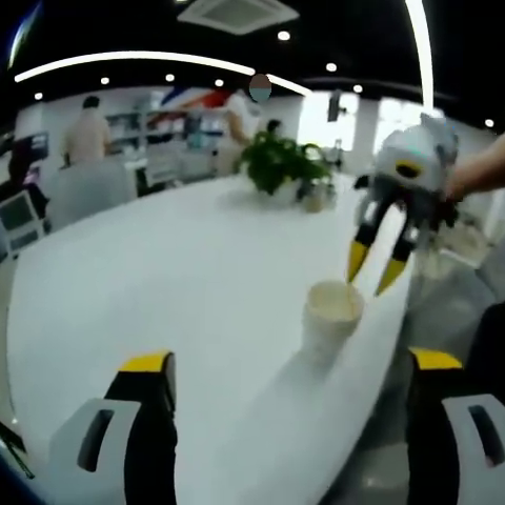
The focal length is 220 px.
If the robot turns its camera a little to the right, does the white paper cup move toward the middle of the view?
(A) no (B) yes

B

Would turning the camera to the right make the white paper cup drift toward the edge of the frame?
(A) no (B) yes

A

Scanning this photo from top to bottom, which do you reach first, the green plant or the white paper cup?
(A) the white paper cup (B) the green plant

B

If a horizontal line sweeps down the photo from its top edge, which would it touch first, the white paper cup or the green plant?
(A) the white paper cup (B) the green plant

B

